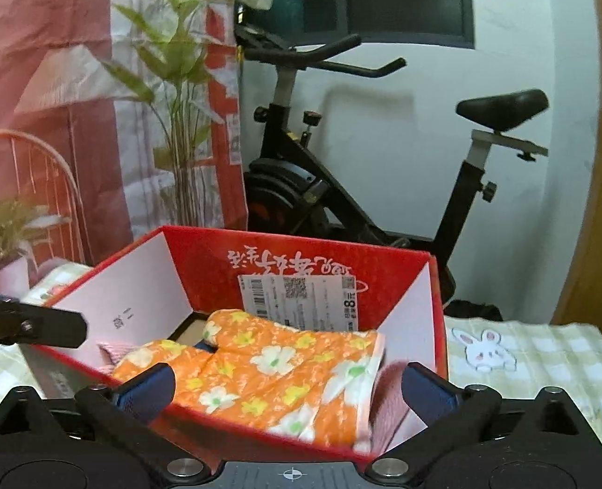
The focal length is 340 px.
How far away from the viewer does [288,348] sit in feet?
0.918

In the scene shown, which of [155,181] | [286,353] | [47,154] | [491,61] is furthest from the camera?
[491,61]

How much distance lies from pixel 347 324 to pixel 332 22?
1.312 m

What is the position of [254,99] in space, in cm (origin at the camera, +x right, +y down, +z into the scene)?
(-14.6, -47.7, 106.6)

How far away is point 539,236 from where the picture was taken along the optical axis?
0.906 meters

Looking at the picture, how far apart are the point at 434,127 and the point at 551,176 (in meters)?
0.412

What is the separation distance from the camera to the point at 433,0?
978mm

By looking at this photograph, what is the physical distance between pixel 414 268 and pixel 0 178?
2.138ft

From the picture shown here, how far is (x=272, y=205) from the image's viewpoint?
110.1 cm

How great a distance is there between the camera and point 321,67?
3.571 ft

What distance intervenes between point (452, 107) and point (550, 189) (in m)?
0.403

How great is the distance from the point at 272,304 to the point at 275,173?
739 mm

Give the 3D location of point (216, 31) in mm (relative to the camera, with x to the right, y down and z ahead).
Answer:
(-214, -570, 780)

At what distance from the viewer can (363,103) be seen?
44.84 inches

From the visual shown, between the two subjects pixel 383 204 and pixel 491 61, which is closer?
pixel 491 61

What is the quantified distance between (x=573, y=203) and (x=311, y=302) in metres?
0.710

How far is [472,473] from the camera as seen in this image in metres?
0.044

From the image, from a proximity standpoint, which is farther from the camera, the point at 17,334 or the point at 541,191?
the point at 541,191

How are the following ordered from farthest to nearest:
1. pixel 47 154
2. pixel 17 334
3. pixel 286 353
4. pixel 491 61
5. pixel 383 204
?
pixel 383 204 > pixel 491 61 > pixel 47 154 > pixel 286 353 > pixel 17 334

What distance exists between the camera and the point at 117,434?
5.9 centimetres

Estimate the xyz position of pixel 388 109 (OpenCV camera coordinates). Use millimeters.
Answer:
(299, -463, 1102)

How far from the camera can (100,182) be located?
2.061 ft

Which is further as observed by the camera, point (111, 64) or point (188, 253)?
point (111, 64)
